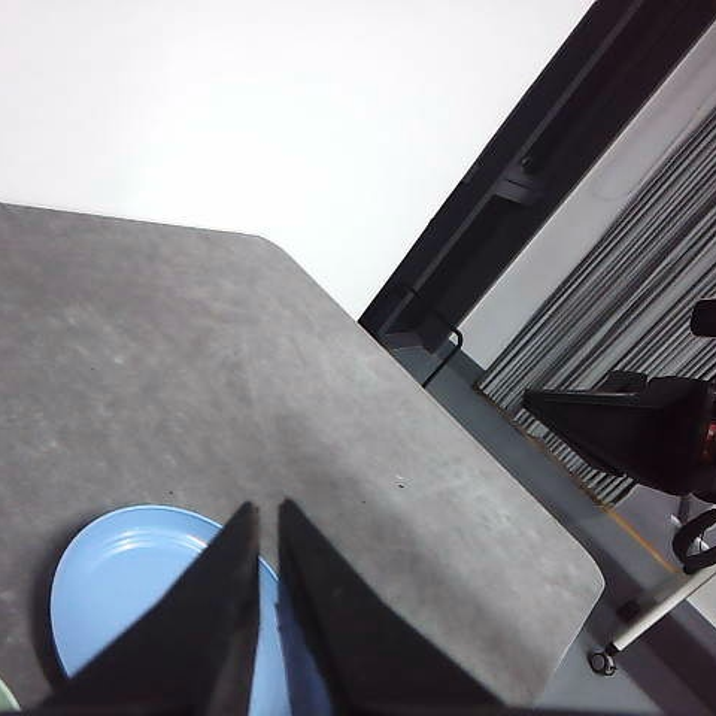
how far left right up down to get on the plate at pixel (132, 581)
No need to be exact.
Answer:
103 mm to the left and 260 mm down.
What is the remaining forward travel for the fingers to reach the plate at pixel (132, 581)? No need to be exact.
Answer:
309 mm.
